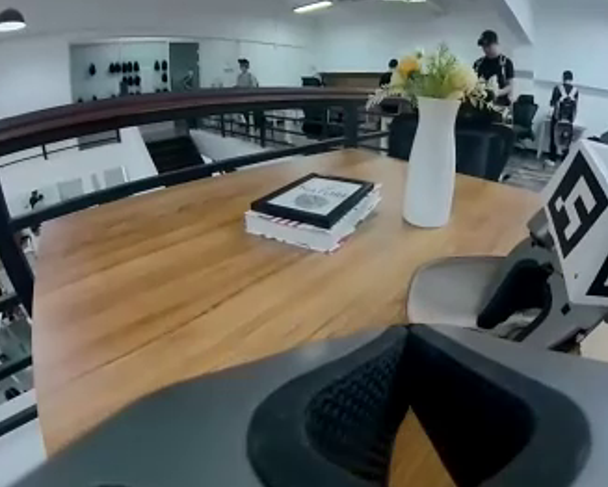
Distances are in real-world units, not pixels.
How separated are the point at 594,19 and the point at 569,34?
540mm

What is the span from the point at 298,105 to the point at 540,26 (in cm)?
550.7

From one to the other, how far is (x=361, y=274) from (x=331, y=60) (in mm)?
7533

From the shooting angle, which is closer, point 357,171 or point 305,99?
point 357,171

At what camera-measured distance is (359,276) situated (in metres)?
0.388

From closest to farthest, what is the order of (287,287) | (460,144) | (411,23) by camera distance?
(287,287) < (460,144) < (411,23)

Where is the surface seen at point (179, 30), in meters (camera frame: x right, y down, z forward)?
(-2.908, -4.158, 4.963)

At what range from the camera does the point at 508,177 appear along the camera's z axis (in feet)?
9.838

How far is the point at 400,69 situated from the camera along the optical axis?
40.3 cm

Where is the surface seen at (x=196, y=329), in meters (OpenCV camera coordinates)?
(-0.122, 0.096, 0.325)

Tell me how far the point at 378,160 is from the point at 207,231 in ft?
2.154

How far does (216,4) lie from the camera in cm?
501.5

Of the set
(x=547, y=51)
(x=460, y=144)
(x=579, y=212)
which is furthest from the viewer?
(x=547, y=51)

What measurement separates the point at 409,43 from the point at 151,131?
6.429m

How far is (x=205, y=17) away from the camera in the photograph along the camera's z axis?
5.065 meters

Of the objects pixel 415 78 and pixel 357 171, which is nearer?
pixel 415 78

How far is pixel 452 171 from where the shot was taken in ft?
1.444

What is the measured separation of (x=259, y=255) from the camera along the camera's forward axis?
45.0 cm

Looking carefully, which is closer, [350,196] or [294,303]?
[294,303]

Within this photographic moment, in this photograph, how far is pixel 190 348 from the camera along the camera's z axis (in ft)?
0.996

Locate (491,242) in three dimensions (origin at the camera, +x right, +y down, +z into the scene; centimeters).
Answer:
(32.4, 0.9, 42.0)

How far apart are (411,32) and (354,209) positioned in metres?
6.325

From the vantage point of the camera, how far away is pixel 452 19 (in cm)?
388.7
